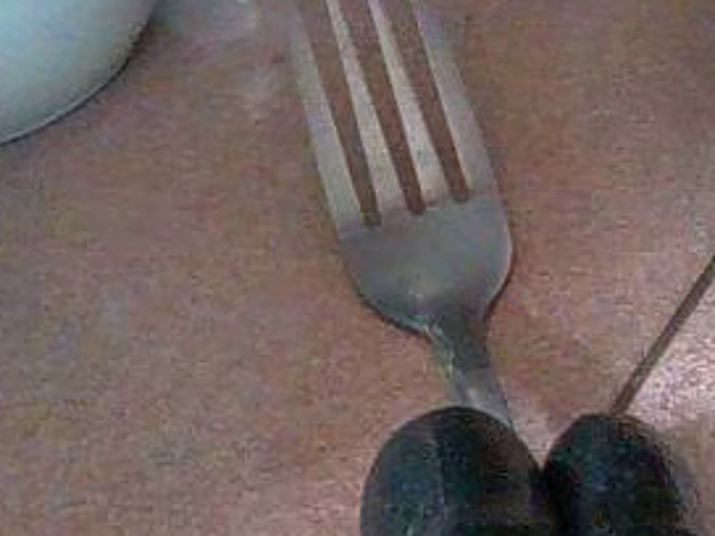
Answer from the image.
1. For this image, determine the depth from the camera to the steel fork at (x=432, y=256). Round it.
14 centimeters
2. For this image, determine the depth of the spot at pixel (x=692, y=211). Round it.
13 centimeters
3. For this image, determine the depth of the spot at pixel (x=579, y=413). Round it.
11 centimeters
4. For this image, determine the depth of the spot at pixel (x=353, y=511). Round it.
11 centimeters
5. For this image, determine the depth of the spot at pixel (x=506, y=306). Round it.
13 centimeters
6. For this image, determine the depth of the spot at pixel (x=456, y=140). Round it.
15 centimeters
